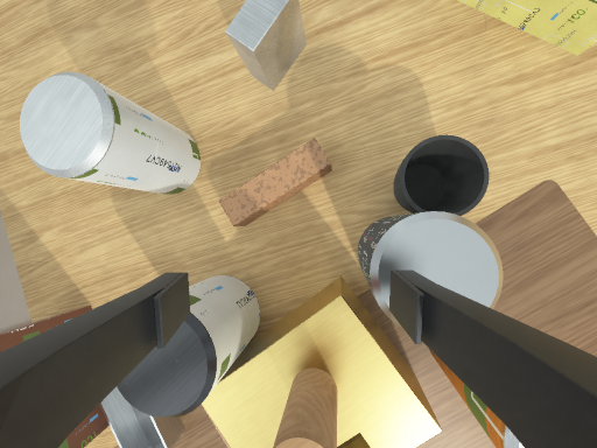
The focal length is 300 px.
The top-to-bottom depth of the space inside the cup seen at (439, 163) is 5.9 cm.
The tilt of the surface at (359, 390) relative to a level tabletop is 0 degrees.
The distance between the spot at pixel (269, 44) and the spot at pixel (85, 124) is 14.3 cm.
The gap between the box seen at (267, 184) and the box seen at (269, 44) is 7.0 cm.
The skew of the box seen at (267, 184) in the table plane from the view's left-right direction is 32 degrees.
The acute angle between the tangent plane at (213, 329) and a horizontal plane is 89 degrees.
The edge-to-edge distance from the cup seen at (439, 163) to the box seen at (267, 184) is 5.3 cm.
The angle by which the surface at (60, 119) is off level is 0 degrees.
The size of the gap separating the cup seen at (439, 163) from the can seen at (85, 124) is 18.0 cm.
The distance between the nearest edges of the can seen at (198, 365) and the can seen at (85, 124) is 9.0 cm.
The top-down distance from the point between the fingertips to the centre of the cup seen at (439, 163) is 11.1 cm.
